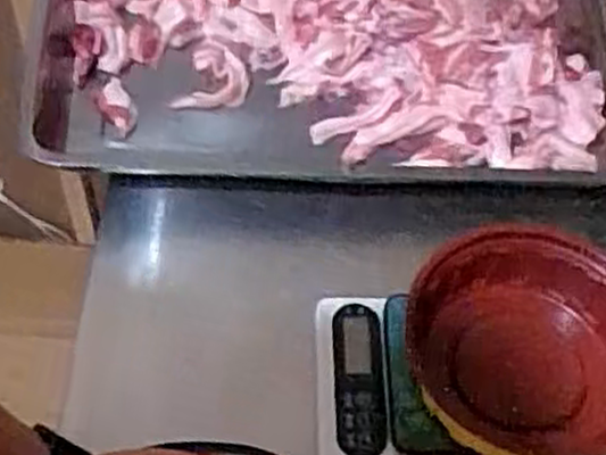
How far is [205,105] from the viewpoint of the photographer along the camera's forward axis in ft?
2.594

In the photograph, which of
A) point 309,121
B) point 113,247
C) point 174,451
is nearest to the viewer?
point 174,451

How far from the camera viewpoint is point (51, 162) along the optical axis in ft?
2.291

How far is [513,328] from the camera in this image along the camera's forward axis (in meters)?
0.632

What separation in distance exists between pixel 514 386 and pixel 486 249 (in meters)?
0.100

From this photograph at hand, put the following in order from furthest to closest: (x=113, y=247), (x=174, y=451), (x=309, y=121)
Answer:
(x=309, y=121), (x=113, y=247), (x=174, y=451)

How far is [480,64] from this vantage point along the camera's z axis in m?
0.798

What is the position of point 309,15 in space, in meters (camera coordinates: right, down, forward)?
(0.007, -0.191, 0.836)

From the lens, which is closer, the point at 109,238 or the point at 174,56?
the point at 109,238

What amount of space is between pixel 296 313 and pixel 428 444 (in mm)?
140

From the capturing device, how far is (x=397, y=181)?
0.732 metres

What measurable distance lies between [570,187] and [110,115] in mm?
381

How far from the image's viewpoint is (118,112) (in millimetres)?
761

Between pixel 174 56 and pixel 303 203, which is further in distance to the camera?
pixel 174 56

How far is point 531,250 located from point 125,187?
0.319 m

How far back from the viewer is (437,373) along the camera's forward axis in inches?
24.90

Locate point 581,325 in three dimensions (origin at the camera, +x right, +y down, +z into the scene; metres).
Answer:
(0.198, 0.070, 0.625)

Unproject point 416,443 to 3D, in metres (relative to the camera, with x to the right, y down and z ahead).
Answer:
(0.075, 0.143, 0.585)

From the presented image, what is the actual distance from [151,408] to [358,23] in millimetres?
396

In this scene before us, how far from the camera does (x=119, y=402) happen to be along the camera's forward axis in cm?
64.0

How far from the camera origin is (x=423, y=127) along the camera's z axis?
770 millimetres

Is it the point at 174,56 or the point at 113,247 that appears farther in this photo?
the point at 174,56

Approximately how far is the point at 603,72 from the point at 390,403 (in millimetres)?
400
